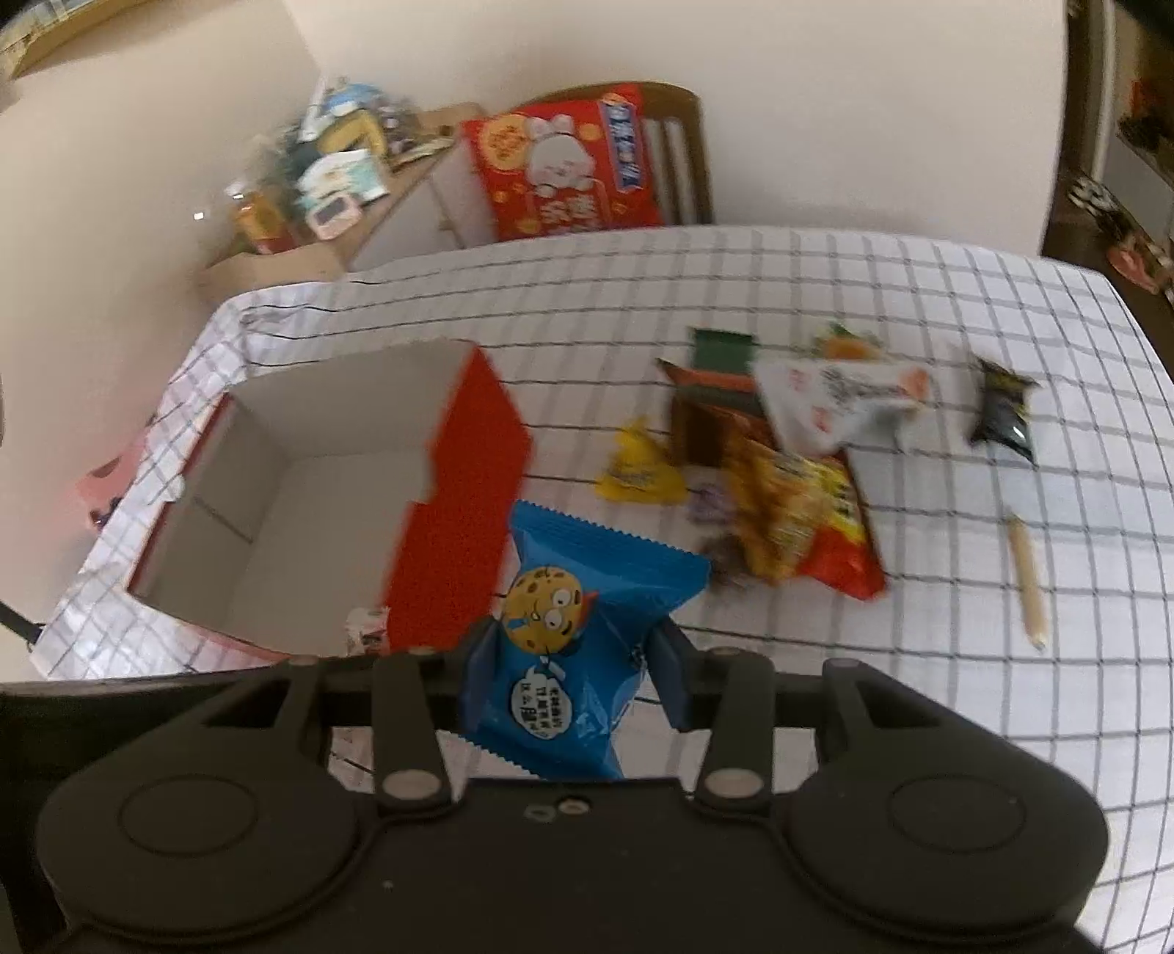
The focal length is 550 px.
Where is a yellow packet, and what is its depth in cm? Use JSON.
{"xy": [637, 475], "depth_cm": 34.6}
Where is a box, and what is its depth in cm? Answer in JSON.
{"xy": [356, 481], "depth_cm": 44.7}
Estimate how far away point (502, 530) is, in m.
0.362
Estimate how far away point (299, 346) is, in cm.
62.4
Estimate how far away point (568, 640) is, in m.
0.130
